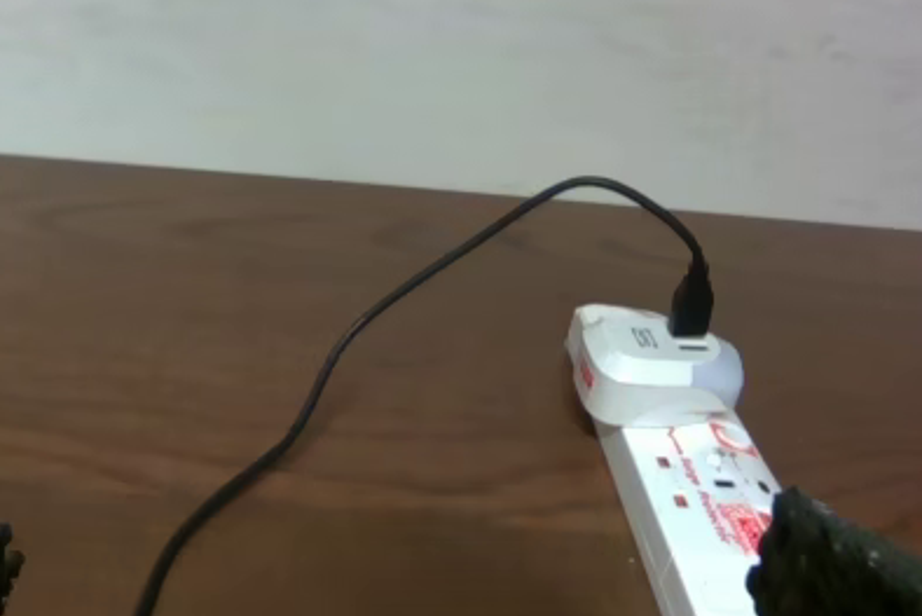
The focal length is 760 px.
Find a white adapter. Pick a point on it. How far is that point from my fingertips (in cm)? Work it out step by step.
Where the fingertips would meet: at (361, 577), depth ≈ 9.5 cm
White adapter: at (658, 382), depth ≈ 32.8 cm
Ahead = object depth − fingertip depth = 32.8 − 9.5 = 23.3 cm
Right of the fingertips ≈ 12.8 cm
Down from the fingertips ≈ 0.2 cm
Total distance = √(ahead² + right² + down²) = √(23.3² + 12.8² + 0.2²) = 26.6 cm
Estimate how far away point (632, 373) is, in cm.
32.9
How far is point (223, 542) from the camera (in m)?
0.303
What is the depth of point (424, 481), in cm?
33.8
